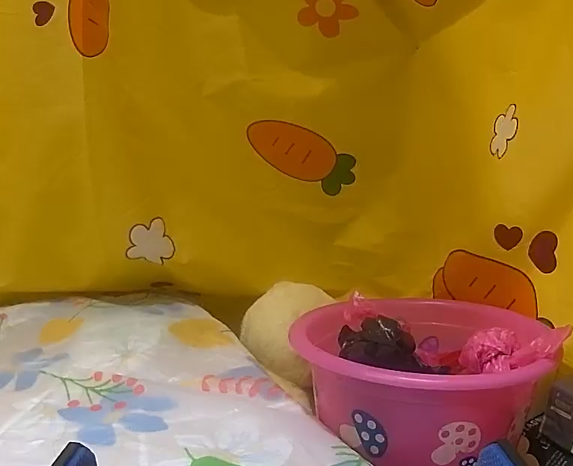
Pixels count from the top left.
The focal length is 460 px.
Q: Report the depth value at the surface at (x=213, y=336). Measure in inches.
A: Depth: 20.3 in.
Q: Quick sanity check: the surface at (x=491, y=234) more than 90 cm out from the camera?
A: no
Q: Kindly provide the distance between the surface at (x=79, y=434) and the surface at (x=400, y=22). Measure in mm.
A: 655 mm or so.
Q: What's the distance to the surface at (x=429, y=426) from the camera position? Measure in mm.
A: Approximately 287 mm.
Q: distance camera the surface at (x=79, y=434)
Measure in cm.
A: It's roughly 32.3 cm from the lens.
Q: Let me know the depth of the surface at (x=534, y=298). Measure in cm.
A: The depth is 51.3 cm.
